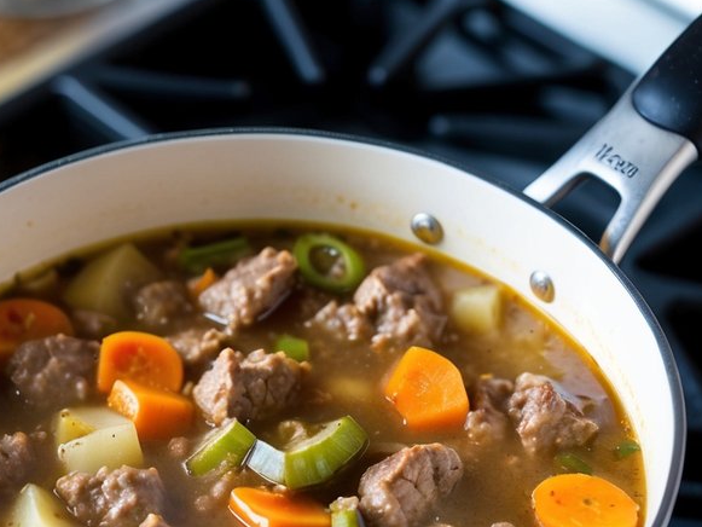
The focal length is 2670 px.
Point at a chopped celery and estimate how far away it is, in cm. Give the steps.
Position in the image: (309, 453)
Edges: (255, 473), (366, 436)
Size in the image = √((366 − 255)² + (473 − 436)²) = 117 px
Actual size ≈ 3.2 cm
Depth = focal length × actual size ÷ size in the image = 2670 × 3.2 ÷ 117 = 73.0 cm
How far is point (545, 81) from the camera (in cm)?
93.5
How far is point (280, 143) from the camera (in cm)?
76.4
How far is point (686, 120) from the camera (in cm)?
73.0
